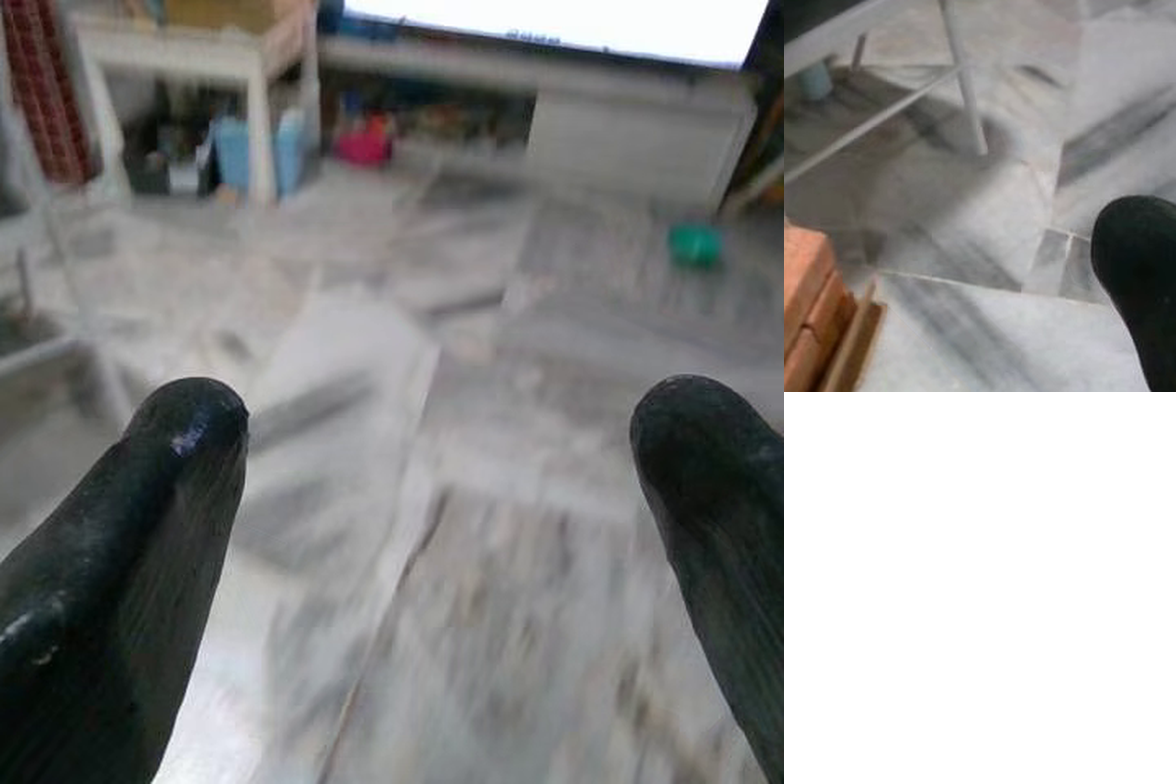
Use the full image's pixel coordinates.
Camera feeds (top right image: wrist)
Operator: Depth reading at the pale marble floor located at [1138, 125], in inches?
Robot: 45.2 inches
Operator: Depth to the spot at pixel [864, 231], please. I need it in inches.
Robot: 39.0 inches
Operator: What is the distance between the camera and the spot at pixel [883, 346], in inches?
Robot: 33.4 inches
